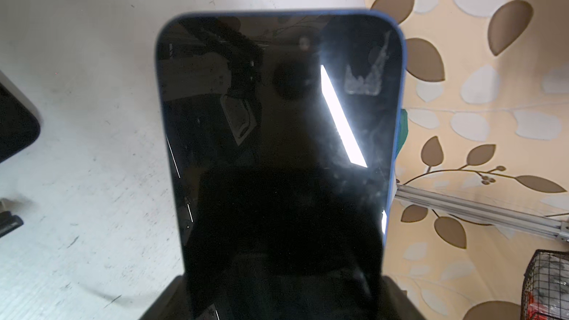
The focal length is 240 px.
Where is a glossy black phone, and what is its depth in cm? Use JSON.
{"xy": [281, 88], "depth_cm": 7.6}
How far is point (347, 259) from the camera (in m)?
0.088
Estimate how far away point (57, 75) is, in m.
0.158
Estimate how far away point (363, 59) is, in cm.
7.3
